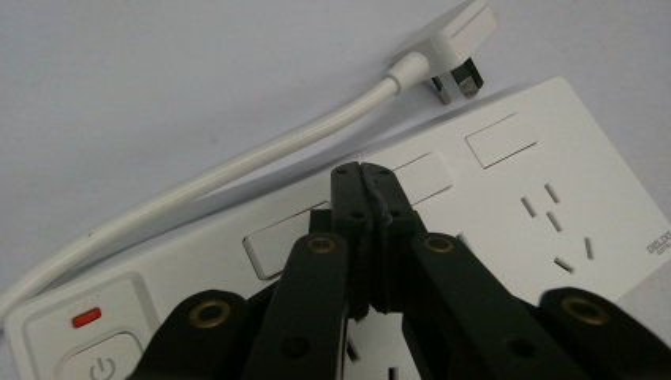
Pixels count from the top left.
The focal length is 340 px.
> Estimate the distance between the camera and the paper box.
Not in the image.
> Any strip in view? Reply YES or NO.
YES.
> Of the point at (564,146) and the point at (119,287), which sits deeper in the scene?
The point at (564,146).
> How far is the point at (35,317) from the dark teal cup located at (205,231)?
Not in the image.
